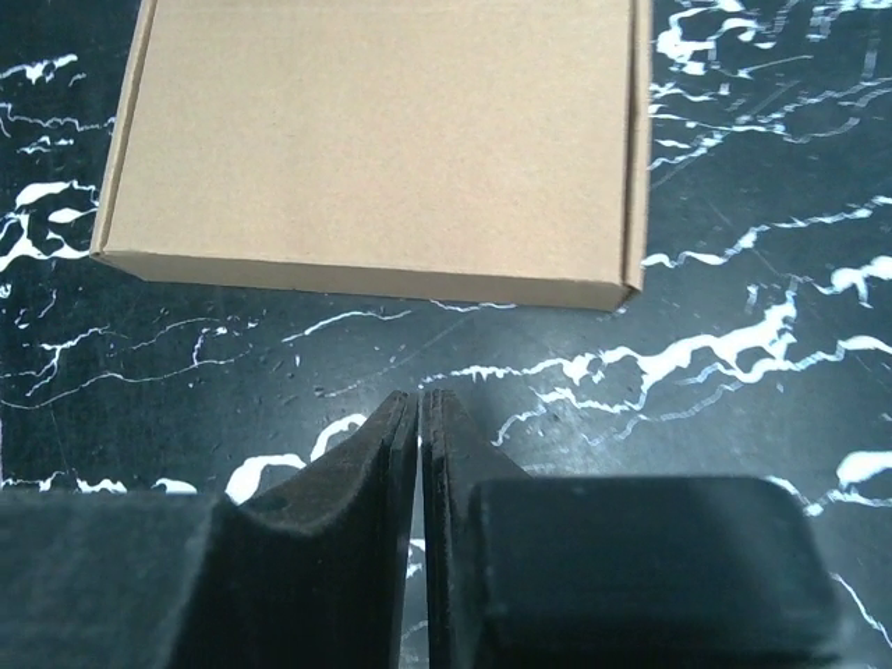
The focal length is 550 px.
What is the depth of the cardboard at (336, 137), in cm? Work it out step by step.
Real size: about 20.1 cm
Edges: (116, 124), (647, 156)
Size in pixels = sqrt((647 - 116)^2 + (156 - 124)^2) = 532 px
Depth = focal length * real size / size in pixels = 550 * 20.1 / 532 = 20.8 cm
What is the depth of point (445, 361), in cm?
21.8
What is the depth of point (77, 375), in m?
0.233
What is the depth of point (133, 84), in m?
0.215
